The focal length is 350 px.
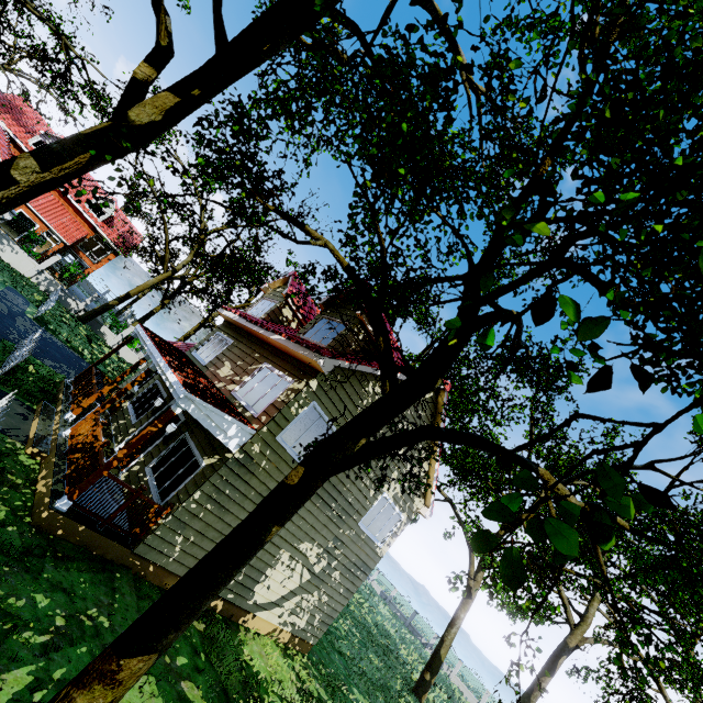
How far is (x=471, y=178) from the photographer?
7922mm

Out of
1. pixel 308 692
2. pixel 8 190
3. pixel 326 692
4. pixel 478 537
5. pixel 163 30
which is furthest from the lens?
pixel 326 692

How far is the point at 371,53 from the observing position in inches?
285

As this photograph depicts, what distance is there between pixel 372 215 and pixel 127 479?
9.67 meters

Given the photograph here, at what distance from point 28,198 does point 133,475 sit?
281 inches

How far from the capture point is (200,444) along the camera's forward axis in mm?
9414

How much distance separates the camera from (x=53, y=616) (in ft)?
17.4

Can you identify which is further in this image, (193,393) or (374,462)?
(374,462)

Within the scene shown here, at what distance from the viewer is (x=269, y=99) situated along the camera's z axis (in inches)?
456

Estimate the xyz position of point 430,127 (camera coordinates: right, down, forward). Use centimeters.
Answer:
(79, -224, 352)

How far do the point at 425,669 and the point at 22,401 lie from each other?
23.6 meters

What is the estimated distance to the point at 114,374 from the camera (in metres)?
21.6

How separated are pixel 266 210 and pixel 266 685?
10932mm

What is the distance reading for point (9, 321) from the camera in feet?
46.9

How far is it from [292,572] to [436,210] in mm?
10930

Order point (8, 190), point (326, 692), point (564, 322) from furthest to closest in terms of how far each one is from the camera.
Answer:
point (326, 692) > point (8, 190) > point (564, 322)

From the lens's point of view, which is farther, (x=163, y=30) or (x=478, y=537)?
(x=163, y=30)

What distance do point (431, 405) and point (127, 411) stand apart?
11193mm

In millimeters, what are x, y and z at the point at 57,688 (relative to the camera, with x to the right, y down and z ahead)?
(-3807, 4363, 4555)

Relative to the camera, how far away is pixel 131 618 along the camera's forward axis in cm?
655

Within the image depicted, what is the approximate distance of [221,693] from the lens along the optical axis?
23.0 ft

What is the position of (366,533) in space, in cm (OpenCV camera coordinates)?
(51, 631, 1220)

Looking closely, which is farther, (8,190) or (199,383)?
(199,383)
